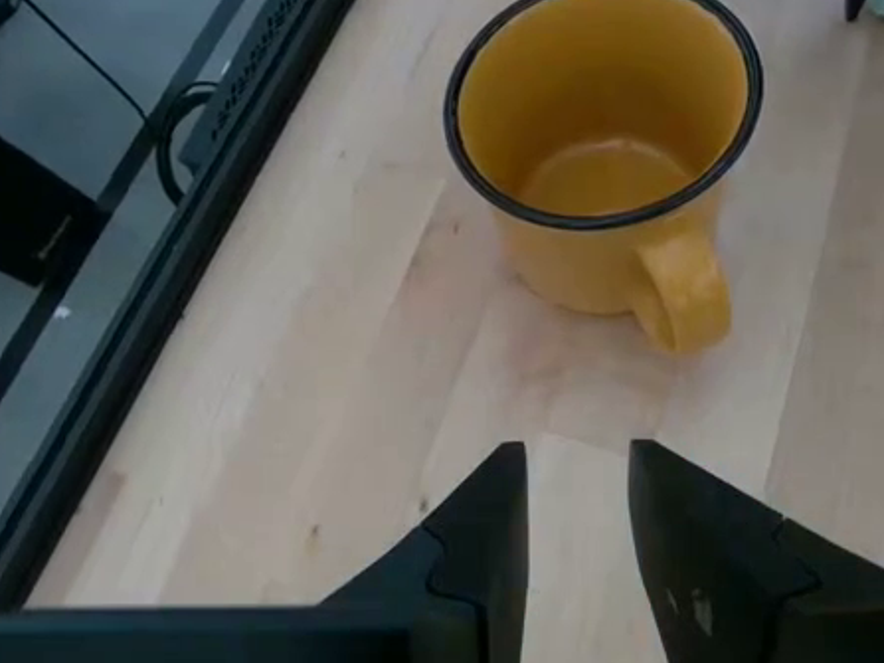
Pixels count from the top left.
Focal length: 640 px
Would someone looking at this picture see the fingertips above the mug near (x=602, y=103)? No.
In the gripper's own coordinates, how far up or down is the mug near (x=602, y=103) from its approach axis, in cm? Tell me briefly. Move the gripper 6 cm up.
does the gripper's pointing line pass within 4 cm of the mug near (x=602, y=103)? No.
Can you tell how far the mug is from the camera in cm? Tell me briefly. Depth: 30 cm.
